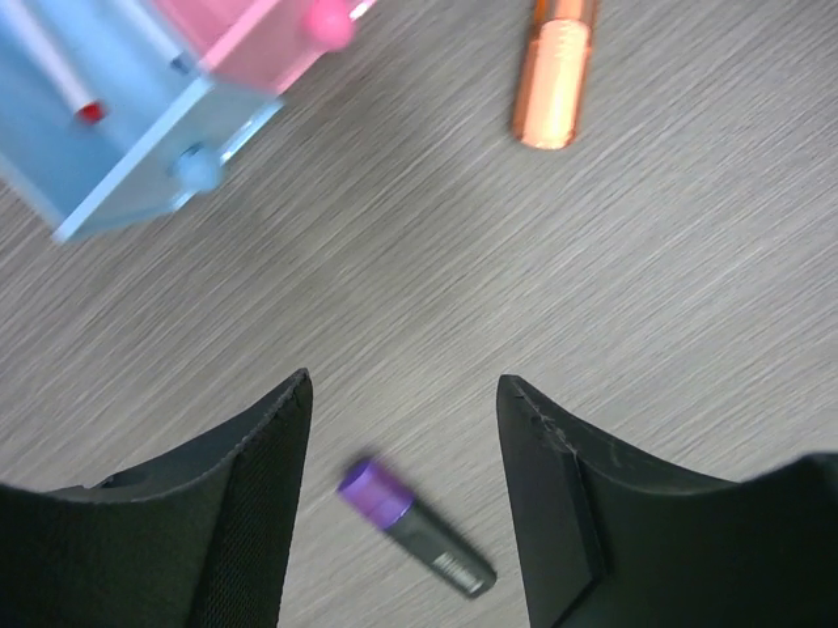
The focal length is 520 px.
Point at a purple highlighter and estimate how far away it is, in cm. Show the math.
Location: (371, 489)
Edges: (403, 547), (433, 513)
Size in pixels = sqrt((433 - 403)^2 + (547 - 513)^2) = 45 px
True size ≈ 2.4 cm
Distance = focal length * true size / size in pixels = 520 * 2.4 / 45 = 27.7 cm
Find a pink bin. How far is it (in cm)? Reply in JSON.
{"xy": [259, 45], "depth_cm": 16.8}
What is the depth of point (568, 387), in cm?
26.5
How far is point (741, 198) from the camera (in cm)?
23.7
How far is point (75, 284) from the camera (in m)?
0.25
